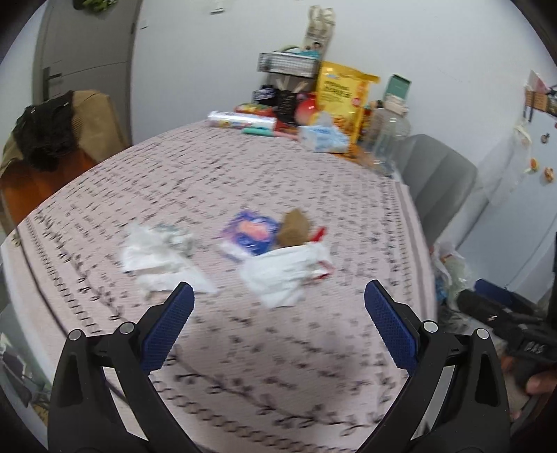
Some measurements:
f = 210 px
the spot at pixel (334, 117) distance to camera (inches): 26
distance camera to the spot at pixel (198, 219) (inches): 11
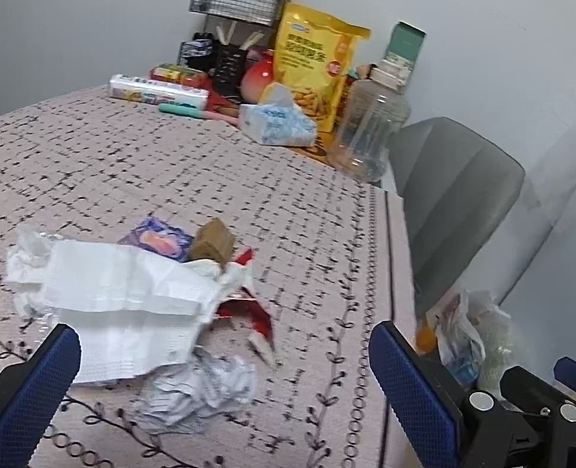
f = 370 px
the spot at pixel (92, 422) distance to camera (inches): 7
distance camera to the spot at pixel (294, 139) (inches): 27
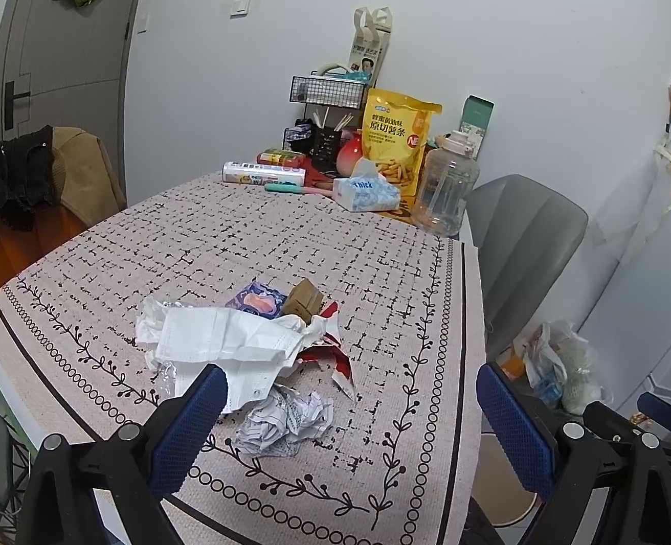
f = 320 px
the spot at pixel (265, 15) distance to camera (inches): 37
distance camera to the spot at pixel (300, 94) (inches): 37
